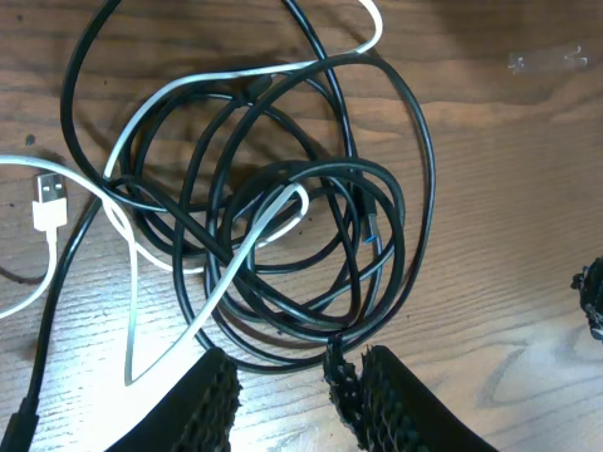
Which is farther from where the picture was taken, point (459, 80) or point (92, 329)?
point (459, 80)

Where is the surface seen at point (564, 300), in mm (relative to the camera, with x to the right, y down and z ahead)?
(225, 64, 347)

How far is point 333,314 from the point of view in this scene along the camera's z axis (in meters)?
0.260

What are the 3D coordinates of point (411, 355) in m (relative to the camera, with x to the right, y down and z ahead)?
(0.078, 0.093, 0.291)

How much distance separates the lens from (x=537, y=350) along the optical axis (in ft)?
1.124

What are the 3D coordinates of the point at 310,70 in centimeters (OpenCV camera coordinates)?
(0.5, -7.9, 20.7)

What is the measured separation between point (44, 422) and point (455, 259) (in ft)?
0.882

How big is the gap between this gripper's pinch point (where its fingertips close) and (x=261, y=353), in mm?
154

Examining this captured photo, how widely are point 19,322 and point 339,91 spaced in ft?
0.670

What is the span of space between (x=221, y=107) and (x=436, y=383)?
247 millimetres

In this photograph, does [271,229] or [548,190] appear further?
[548,190]

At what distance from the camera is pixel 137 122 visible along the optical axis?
194mm

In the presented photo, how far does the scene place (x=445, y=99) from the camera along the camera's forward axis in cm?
27.2

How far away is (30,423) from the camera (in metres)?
0.170

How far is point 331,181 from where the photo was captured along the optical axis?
0.723ft

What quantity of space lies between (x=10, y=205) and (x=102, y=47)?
8.6cm

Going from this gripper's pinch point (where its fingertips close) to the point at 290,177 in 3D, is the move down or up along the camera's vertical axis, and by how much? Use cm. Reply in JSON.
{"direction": "up", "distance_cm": 5.6}

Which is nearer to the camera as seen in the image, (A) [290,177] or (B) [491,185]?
(A) [290,177]

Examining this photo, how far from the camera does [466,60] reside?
274mm

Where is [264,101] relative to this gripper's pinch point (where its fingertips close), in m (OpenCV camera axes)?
(-0.016, -0.093, 0.100)

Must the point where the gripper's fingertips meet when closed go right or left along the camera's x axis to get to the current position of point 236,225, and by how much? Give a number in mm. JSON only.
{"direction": "left", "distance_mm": 32}

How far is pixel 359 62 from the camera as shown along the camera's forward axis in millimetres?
233

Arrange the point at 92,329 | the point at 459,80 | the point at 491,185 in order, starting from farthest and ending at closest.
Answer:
the point at 491,185 > the point at 459,80 > the point at 92,329

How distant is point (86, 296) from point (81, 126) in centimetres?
8.5

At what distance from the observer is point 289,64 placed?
0.733 feet

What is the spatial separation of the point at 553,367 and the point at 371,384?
35.0 cm

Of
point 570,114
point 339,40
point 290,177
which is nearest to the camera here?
point 290,177
